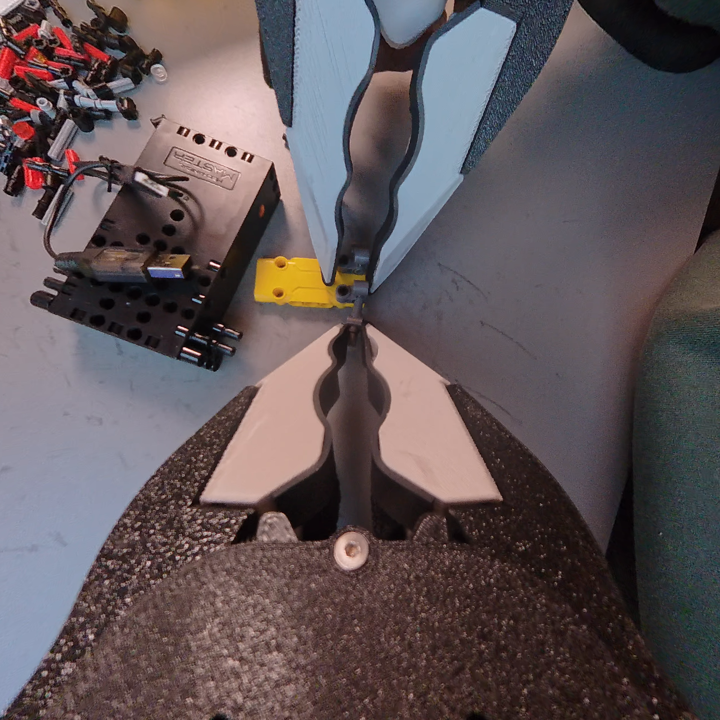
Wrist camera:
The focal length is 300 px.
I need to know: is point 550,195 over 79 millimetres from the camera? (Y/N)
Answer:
Y.
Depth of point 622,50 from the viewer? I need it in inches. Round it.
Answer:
8 inches.
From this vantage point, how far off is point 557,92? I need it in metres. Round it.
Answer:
0.20 metres.
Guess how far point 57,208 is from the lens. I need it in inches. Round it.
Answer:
5 inches.
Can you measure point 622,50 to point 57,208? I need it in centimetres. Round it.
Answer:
36 centimetres.
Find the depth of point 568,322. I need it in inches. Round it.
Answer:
7 inches.
